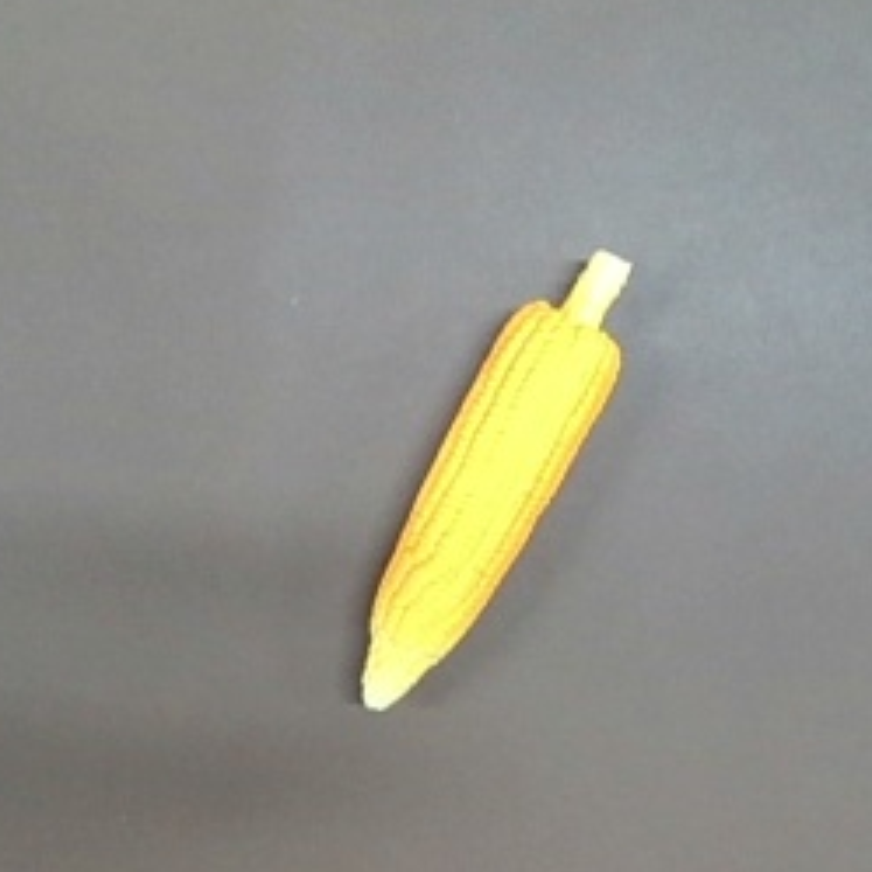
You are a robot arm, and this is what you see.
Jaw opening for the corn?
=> 4.9 centimeters.
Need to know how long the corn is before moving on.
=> 21.0 centimeters.
